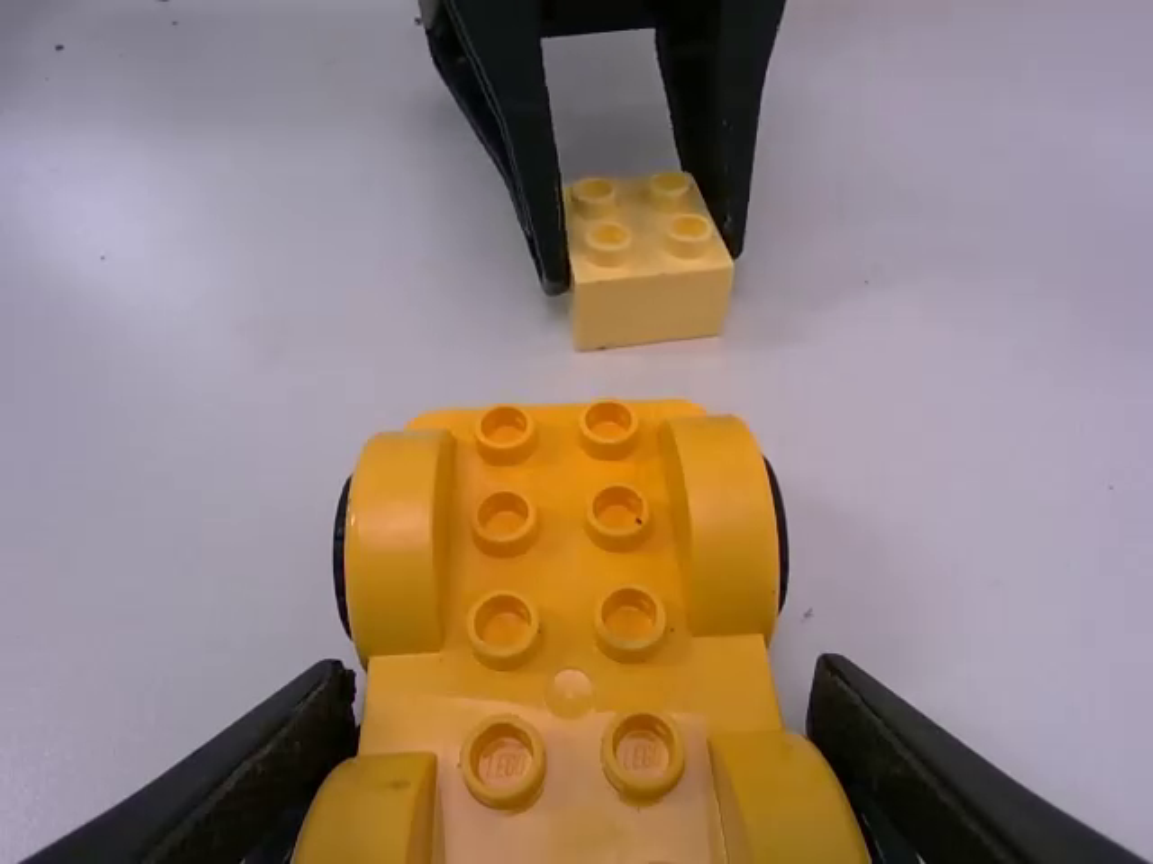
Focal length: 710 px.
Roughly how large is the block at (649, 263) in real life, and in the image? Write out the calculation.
True span ≈ 3.7 cm
Opposite edges: (643, 176), (655, 341)
Apparent span = sqrt((655 - 643)^2 + (341 - 176)^2) = 165 px
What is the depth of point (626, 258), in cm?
13.9
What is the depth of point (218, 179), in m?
0.195
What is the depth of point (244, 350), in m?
0.154
